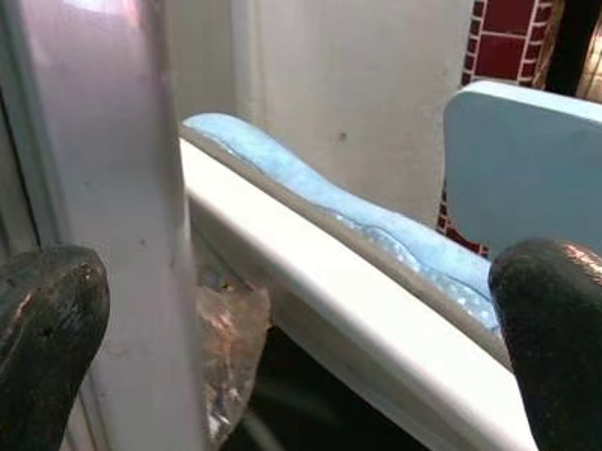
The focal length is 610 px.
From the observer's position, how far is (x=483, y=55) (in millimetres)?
694

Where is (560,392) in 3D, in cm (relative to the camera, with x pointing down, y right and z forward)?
(2.3, 3.5, 8.4)

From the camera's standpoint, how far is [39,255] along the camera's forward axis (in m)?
0.09

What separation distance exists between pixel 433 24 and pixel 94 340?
70.0 centimetres

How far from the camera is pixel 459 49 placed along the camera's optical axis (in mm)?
718

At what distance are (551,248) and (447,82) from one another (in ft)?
2.26

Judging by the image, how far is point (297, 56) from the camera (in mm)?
827

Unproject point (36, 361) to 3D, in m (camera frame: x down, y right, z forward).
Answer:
(0.017, -0.032, 0.071)

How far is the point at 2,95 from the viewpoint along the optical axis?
10.3 cm

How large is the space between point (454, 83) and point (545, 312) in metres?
0.69

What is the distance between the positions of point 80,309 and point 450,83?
2.338ft

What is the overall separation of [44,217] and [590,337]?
0.318ft

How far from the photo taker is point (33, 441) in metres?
0.07

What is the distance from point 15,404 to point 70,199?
6.0 centimetres

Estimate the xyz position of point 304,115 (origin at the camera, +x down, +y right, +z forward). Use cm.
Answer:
(-15.5, 0.3, 86.2)

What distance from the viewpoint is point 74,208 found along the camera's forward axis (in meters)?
0.12

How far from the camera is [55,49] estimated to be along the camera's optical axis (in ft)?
0.34

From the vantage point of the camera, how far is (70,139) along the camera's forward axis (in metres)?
0.11
